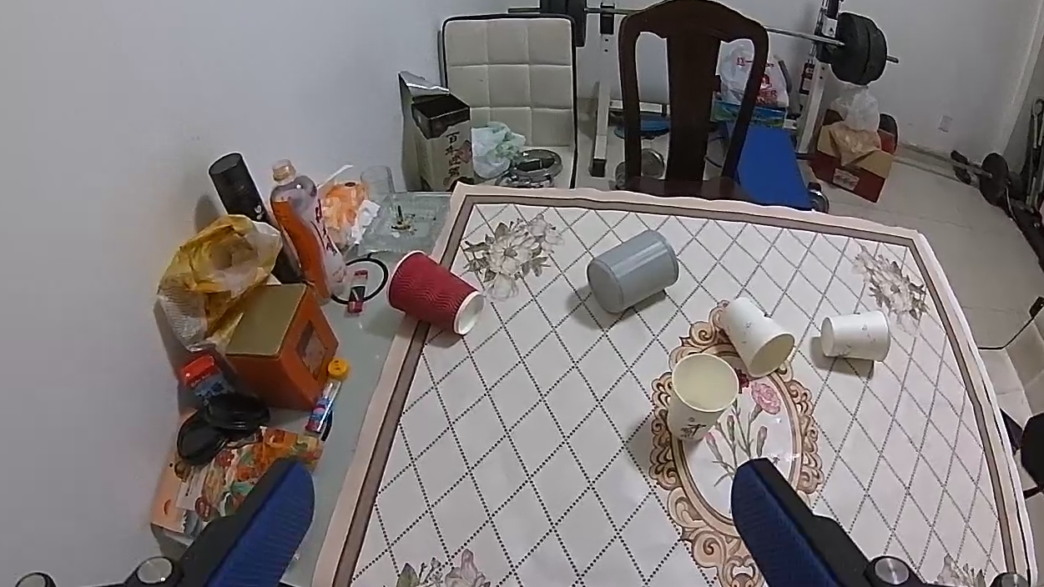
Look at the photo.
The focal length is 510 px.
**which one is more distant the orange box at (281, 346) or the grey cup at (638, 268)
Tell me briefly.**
I'd go with the grey cup.

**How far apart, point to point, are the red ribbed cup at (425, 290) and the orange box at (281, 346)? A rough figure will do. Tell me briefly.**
Looks like 8 in.

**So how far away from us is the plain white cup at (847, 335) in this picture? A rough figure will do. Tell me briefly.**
The plain white cup at (847, 335) sits about 22 in away.

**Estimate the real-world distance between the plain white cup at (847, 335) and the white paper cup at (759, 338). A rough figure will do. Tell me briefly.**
That's roughly 5 in.

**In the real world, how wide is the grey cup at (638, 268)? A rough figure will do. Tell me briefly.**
3 in or so.

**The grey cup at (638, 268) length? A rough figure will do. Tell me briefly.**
Around 5 in long.

